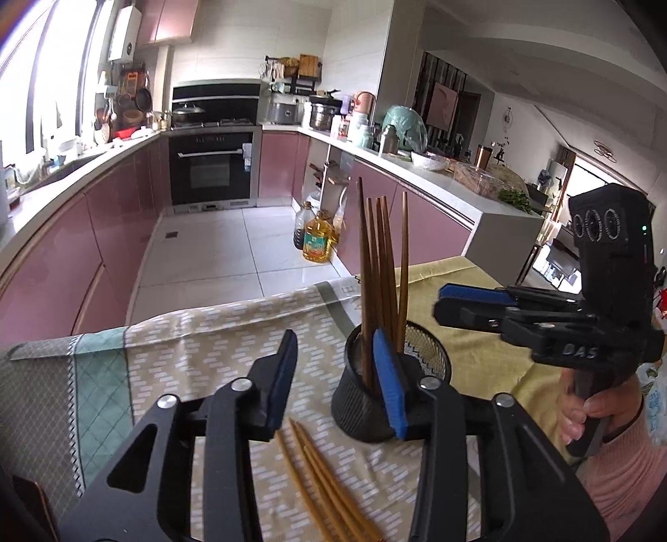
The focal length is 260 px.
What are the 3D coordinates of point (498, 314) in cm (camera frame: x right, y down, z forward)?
(9.5, 2.6, 12.7)

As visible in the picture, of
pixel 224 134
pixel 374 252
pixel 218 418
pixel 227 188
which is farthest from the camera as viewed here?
pixel 227 188

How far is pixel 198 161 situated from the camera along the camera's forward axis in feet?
5.96

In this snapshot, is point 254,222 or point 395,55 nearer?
point 395,55

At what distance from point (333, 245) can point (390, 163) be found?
2.617 feet

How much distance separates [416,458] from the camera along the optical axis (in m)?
0.19

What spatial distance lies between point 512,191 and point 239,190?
2104mm

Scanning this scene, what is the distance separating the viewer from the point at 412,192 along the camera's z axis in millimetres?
920

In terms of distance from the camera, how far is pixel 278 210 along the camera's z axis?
7.625 ft

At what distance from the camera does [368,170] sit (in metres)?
1.18

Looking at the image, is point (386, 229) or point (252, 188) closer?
point (386, 229)

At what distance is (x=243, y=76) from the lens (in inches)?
74.88

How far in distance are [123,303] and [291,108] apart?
2102 mm

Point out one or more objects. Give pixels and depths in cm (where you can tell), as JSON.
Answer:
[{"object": "tabletop", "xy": [208, 358], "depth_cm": 24.7}, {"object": "mesh holder", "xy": [367, 404]}]

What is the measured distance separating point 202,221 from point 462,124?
4074mm

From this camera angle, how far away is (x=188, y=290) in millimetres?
1301

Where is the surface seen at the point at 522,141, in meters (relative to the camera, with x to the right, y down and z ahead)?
(3.832, -2.618, 3.692)

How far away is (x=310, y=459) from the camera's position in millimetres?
184
